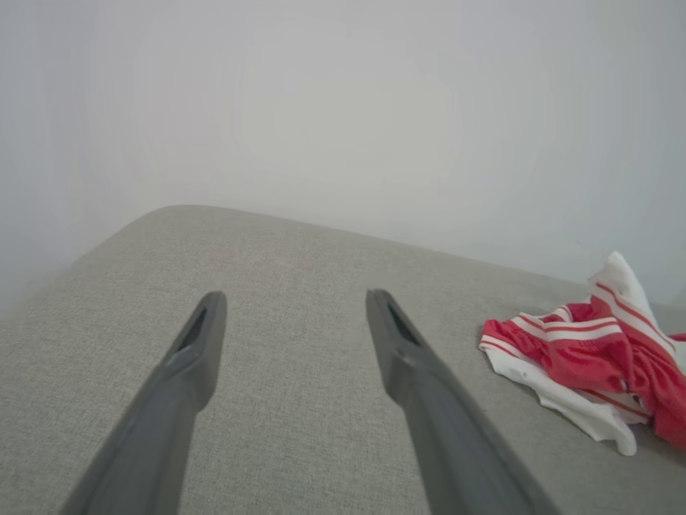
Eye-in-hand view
Please estimate how far the jersey at (614, 373) lies from the spot at (609, 495).
A. 3.3 in
B. 2.0 in
Answer: A
From where this photo was taken, how far away is the spot at (179, 117)?
A. 22.3 in
B. 5.7 in
C. 11.2 in
D. 44.3 in
Answer: A
distance camera the grey upholstery at (286, 244)
A. 8.7 in
B. 17.1 in
Answer: B
In three-dimensional space, how far apart are the grey upholstery at (286, 244) and the spot at (647, 29)?
A. 5.7 in
B. 11.9 in
C. 51.1 in
D. 24.7 in
Answer: D
The jersey at (614, 373) is it farther from camera than the spot at (335, 64)?
A. No
B. Yes
Answer: A
The spot at (609, 495) closer than the spot at (53, 484)?
A. Yes
B. No
Answer: B
